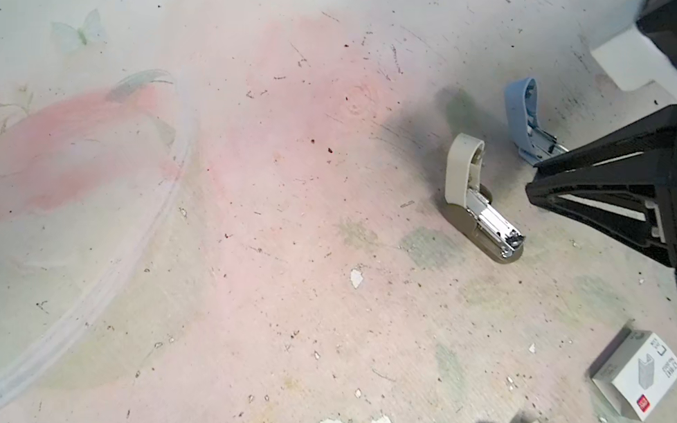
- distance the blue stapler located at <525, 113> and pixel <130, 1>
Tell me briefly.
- Close to 33.5 cm.
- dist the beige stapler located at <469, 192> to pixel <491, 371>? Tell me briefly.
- I get 12.0 cm.
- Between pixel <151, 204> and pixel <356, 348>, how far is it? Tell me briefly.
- About 17.7 cm apart.
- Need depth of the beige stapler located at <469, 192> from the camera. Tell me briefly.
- Maybe 37.1 cm.
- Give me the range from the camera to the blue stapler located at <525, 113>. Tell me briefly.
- 39.0 cm, roughly.
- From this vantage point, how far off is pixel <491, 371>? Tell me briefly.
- Roughly 36.9 cm.
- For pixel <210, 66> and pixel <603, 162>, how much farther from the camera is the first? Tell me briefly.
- 8.4 cm behind.
